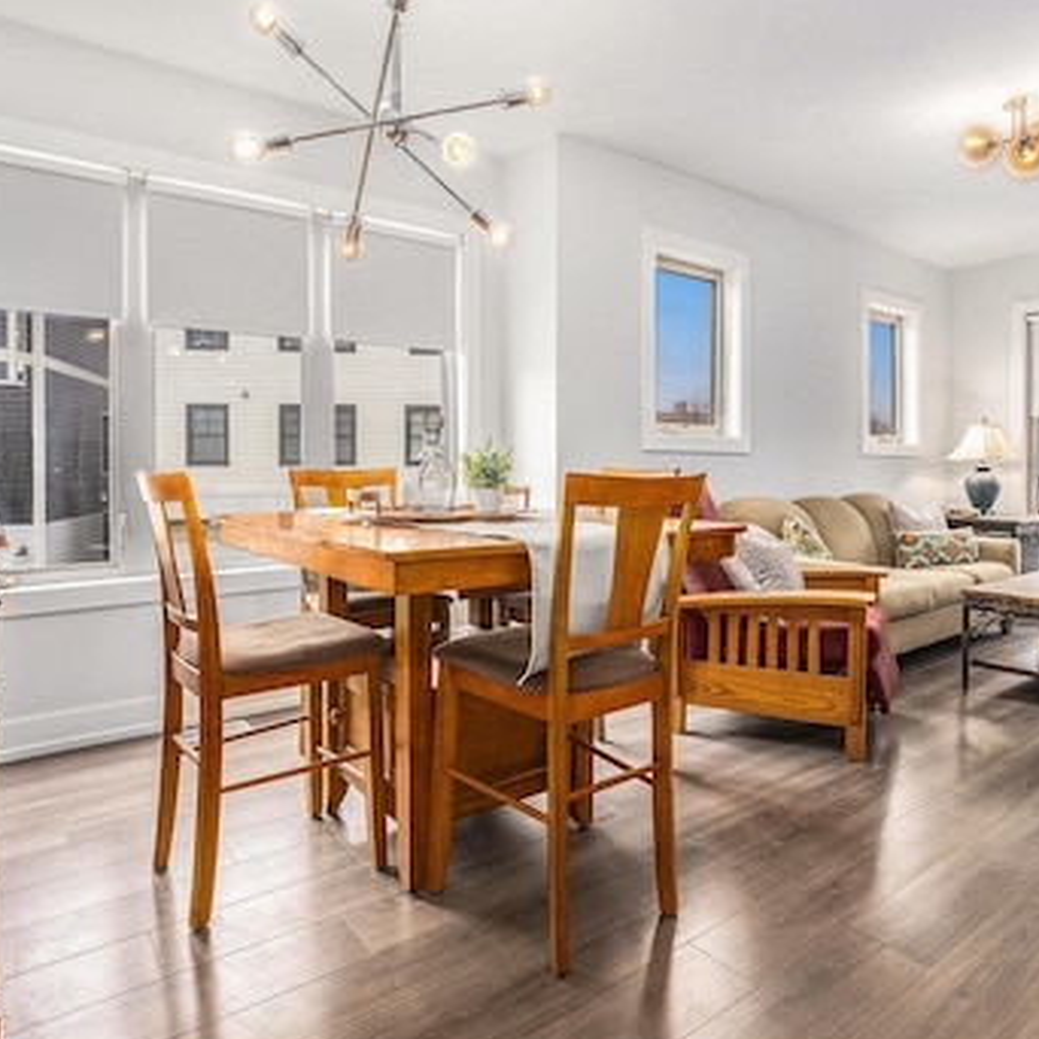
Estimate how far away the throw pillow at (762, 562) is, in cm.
351.4
